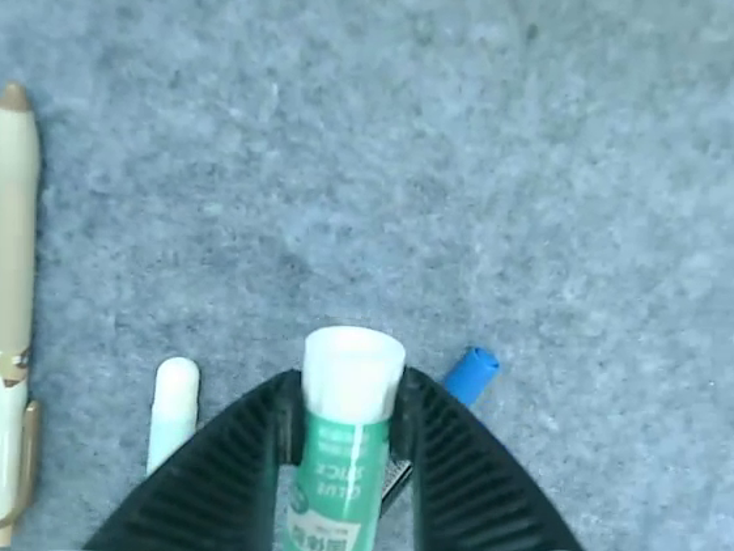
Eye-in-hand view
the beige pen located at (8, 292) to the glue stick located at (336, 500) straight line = 9.9 cm
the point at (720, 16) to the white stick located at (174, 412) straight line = 16.3 cm
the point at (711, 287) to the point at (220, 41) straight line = 13.4 cm
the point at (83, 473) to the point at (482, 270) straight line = 13.6 cm
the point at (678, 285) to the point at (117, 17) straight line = 14.9 cm
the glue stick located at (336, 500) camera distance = 11.8 cm
